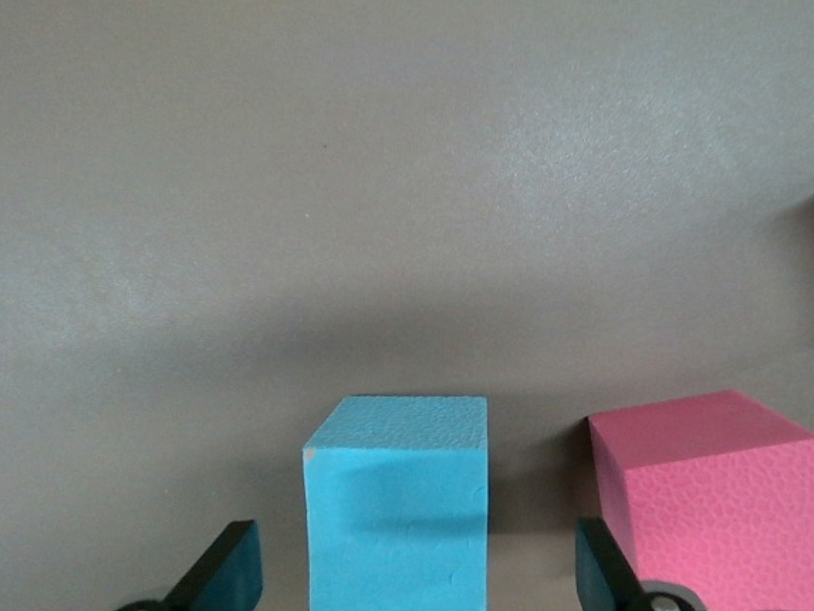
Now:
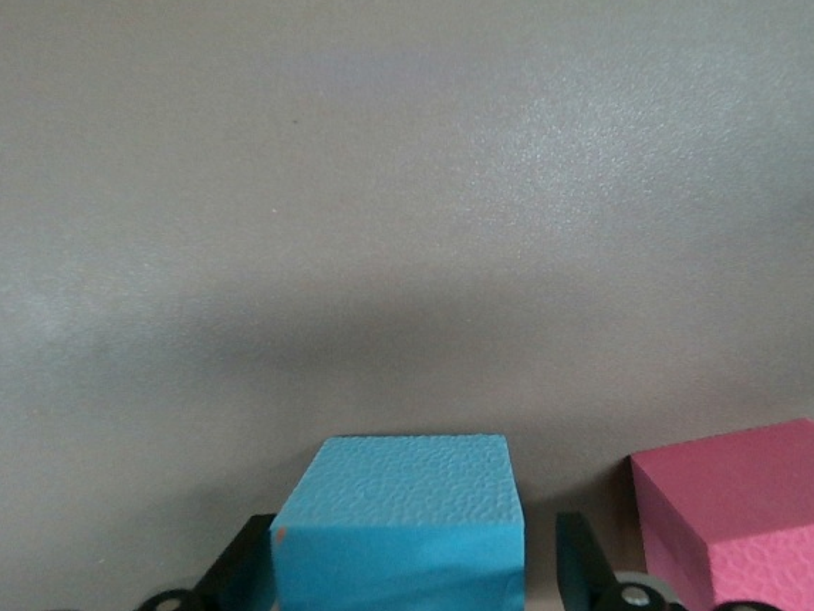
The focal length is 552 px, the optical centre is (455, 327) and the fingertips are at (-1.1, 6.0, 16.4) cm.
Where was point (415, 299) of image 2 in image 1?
[417, 287]
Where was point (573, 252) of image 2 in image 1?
[542, 251]
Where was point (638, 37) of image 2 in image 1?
[596, 81]
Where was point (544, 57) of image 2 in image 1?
[521, 97]
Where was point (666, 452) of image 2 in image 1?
[617, 413]
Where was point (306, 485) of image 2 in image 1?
[328, 424]
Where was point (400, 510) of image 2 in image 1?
[398, 441]
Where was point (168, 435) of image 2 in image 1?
[220, 392]
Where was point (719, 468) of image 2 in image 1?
[652, 423]
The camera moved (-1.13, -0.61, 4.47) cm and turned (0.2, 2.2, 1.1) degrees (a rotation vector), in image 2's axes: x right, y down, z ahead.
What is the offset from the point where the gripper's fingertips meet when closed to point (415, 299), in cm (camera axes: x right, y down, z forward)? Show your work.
In image 1: (417, 287)
Lens distortion: small
With the camera's turn undone = (417, 287) rotated by (-0.2, -2.2, -1.1) degrees = (395, 290)
Disparity in x = 395 - 415 = -20 px
Pixels from centre = 395 - 455 = -60 px
Depth = (focal length * move right - pixels from centre * move ahead) / disparity = (552 * (-1.13) - (-60) * 4.47) / (-20) = (-623.76 - (-268.2)) / (-20) = -355.56 / (-20) = 17.8 cm
Right of the camera = (x - centre x) * depth / focal length = (415 - 455) * 17.8 / 552 = -1.3 cm
Down from the camera = (y - centre y) * depth / focal length = (299 - 327) * 17.8 / 552 = -0.9 cm
Offset = (right, down, depth) - fingertips = (-1.3, -0.9, 17.8) - (-1.1, 6.0, 16.4) = (-0.2, -6.9, 1.4) cm
Between the fingers? no
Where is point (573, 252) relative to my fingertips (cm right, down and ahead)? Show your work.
In image 1: (542, 251)
Lens distortion: small
With the camera's turn undone = (542, 251) rotated by (-0.2, -2.2, -1.1) degrees = (519, 252)
Disparity in x = 519 - 573 = -54 px
Pixels from centre = 519 - 455 = 64 px
Depth = (focal length * move right - pixels from centre * move ahead) / disparity = (552 * (-1.13) - 64 * 4.47) / (-54) = (-623.76 - 286.08) / (-54) = -909.84 / (-54) = 16.8 cm
Right of the camera = (x - centre x) * depth / focal length = (573 - 455) * 16.8 / 552 = 3.6 cm
Down from the camera = (y - centre y) * depth / focal length = (252 - 327) * 16.8 / 552 = -2.3 cm
Offset = (right, down, depth) - fingertips = (3.6, -2.3, 16.8) - (-1.1, 6.0, 16.4) = (4.7, -8.3, 0.4) cm
Between the fingers? no
